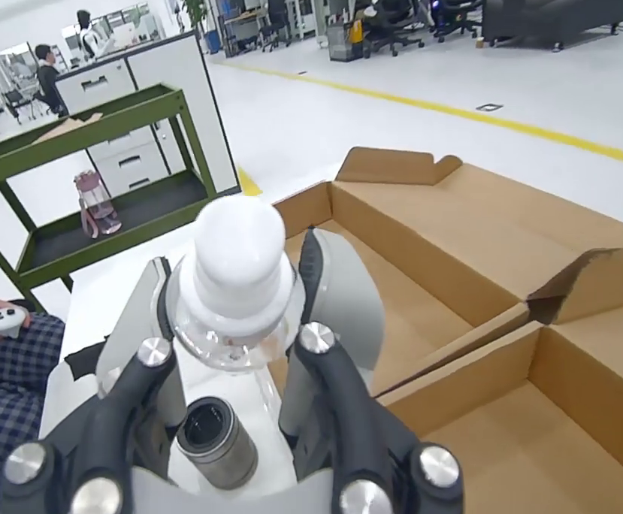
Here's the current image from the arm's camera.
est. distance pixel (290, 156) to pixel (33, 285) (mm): 1820
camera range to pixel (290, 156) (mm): 2437
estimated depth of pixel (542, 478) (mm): 274
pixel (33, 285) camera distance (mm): 915
